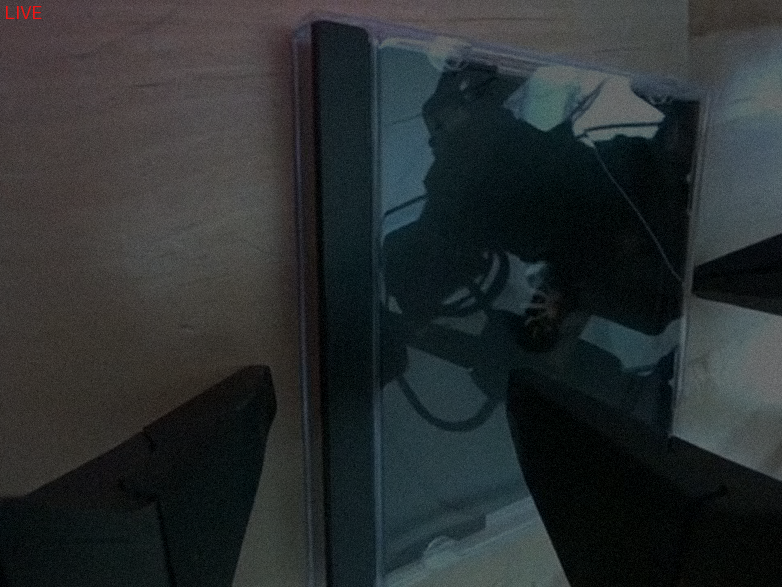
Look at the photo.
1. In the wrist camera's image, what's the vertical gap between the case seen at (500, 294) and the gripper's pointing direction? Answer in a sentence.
In the gripper's frame, the case seen at (500, 294) sits relative to its pointing line, up or down, at 0.4 inches up.
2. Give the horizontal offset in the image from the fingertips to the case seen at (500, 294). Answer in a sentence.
Compared with the fingertips, the case seen at (500, 294) sits off to the side by 1.2 inches to the right.
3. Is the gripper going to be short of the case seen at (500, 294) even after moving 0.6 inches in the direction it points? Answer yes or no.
yes
